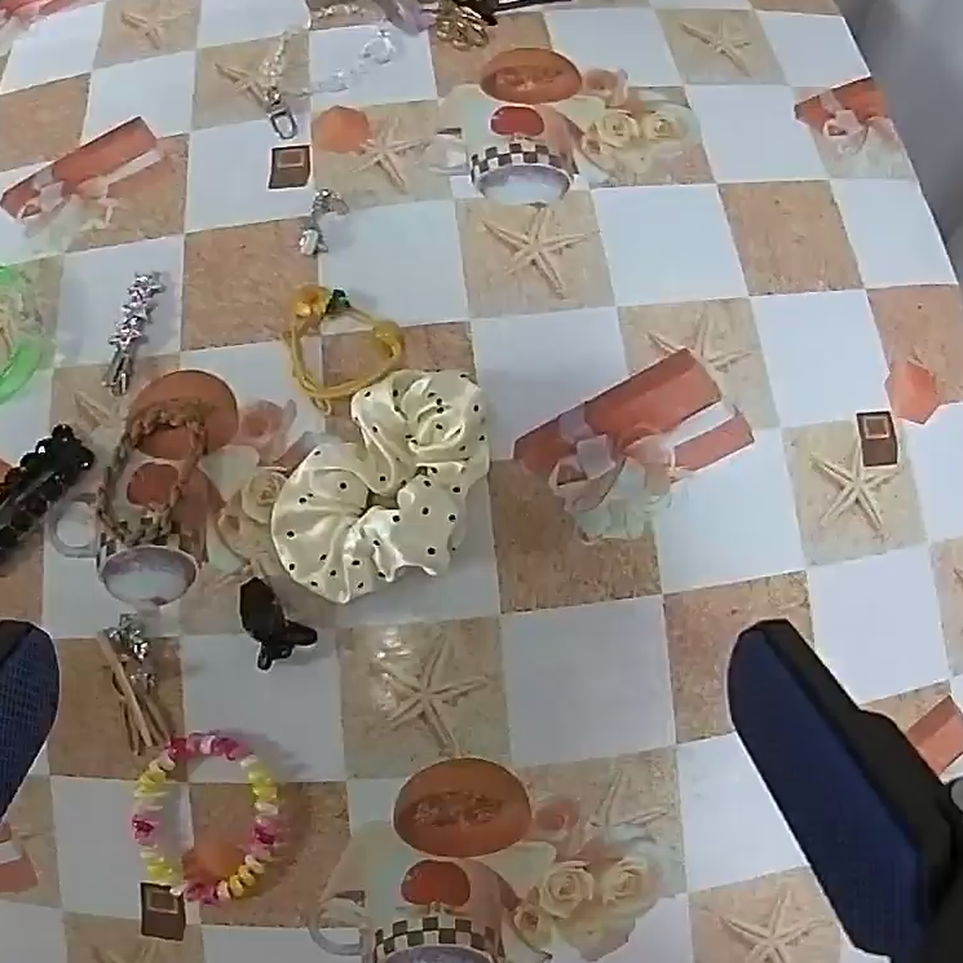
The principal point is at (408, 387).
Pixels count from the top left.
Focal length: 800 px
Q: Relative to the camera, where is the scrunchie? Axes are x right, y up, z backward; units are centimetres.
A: (-0.4, -3.9, -28.9)
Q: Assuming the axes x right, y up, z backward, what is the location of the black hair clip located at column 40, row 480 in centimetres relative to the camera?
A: (-15.9, -3.5, -33.5)
